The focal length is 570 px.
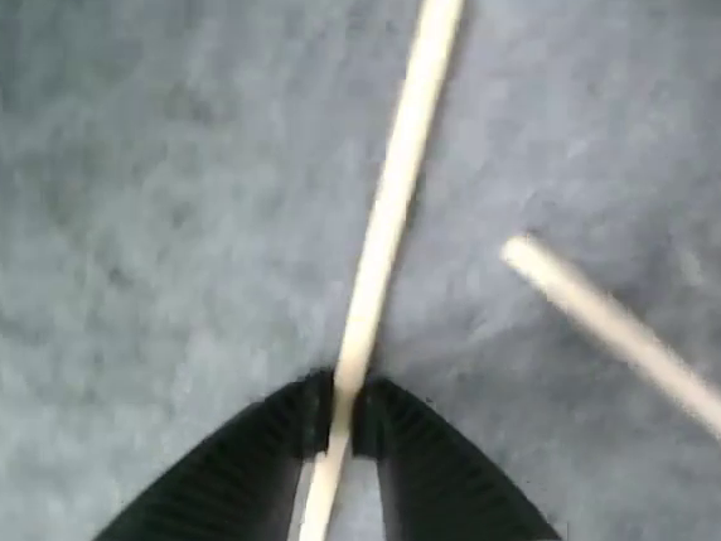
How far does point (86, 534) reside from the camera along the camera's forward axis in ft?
0.476

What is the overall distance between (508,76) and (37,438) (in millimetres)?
126

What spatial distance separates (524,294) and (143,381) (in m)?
0.083

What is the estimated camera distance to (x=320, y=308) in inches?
4.58

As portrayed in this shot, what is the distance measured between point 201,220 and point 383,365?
1.89 inches

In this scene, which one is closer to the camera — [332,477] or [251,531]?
[251,531]

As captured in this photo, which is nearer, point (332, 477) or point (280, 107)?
point (280, 107)

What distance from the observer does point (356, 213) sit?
0.354 feet

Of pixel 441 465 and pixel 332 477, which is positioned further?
pixel 332 477

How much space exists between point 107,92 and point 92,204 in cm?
2.1

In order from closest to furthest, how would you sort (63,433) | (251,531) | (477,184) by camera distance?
(251,531), (477,184), (63,433)

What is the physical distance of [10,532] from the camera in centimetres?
14.5

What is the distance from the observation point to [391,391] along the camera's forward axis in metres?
0.121

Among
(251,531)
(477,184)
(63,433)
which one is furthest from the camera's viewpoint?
(63,433)

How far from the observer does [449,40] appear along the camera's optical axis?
95mm

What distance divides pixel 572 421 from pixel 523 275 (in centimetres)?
4.0

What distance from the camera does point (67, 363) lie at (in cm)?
12.3

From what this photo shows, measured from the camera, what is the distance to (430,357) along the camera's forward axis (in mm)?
121

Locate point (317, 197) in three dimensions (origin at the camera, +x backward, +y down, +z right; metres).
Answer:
(-0.107, -0.014, -0.008)

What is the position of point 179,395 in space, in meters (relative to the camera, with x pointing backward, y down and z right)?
(-0.126, 0.027, -0.040)

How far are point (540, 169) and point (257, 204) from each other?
0.171 feet

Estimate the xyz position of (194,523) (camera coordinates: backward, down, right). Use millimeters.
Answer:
(-82, 36, -24)

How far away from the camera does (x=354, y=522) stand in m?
0.143
